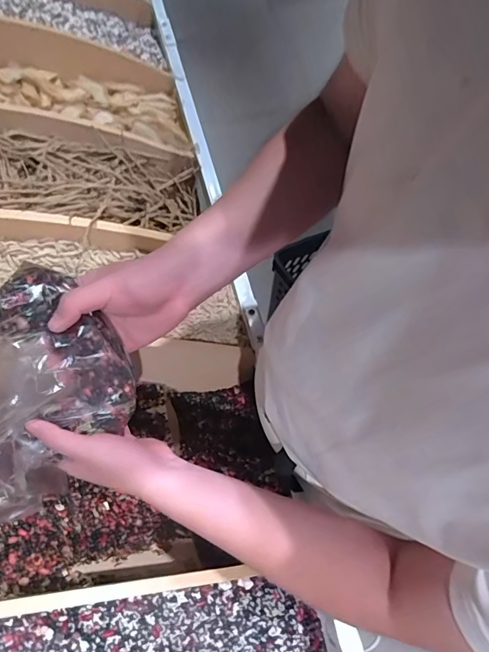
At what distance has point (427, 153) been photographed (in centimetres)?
28.0

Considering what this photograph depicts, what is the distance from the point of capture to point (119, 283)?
0.387 meters

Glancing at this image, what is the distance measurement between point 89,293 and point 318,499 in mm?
378

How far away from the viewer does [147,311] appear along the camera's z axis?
41.3 centimetres

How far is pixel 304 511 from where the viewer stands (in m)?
0.367

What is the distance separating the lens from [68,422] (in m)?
0.390

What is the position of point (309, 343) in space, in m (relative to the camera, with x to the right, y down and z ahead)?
(0.053, 0.020, 0.387)

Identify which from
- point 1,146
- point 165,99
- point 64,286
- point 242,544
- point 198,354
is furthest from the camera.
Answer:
point 165,99

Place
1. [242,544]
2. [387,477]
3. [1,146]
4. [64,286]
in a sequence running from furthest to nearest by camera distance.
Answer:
[1,146] → [64,286] → [242,544] → [387,477]

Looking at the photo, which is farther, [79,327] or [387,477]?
[79,327]

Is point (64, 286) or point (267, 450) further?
point (267, 450)

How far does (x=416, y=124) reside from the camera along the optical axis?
0.286m

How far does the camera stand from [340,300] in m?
0.356

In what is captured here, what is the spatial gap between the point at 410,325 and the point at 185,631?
461 millimetres

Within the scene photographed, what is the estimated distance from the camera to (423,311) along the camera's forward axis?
0.287m

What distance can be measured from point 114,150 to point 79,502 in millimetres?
623

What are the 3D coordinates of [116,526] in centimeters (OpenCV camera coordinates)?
(-17.2, 26.7, 52.0)

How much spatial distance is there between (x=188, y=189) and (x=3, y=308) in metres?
0.650

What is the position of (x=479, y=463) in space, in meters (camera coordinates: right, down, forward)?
(0.122, 0.075, 0.234)

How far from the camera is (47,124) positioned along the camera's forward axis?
78.2 cm

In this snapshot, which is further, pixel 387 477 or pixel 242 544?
pixel 242 544

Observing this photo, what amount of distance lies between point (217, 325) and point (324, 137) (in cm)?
31.7

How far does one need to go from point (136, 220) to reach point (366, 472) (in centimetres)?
60.8
